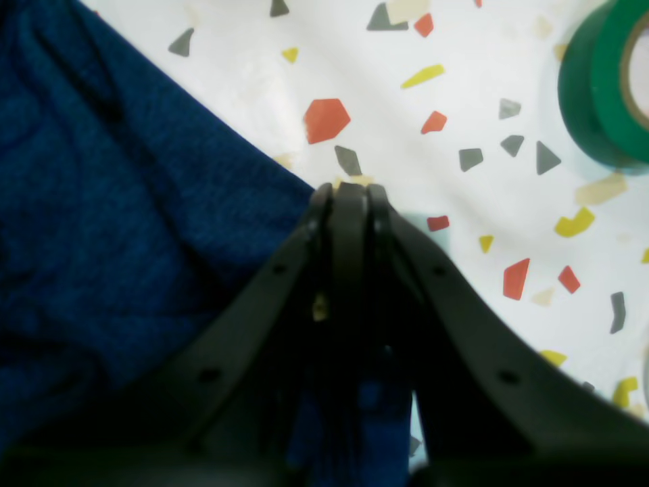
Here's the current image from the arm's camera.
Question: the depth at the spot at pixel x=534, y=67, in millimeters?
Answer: 109 mm

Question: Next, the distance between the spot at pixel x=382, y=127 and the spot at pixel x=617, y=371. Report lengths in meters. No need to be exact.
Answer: 0.12 m

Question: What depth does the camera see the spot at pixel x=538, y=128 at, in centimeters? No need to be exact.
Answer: 11 cm

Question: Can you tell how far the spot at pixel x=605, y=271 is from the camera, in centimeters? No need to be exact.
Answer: 12 cm

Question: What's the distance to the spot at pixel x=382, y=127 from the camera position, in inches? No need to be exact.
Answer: 4 in

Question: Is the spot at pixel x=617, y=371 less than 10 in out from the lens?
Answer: yes

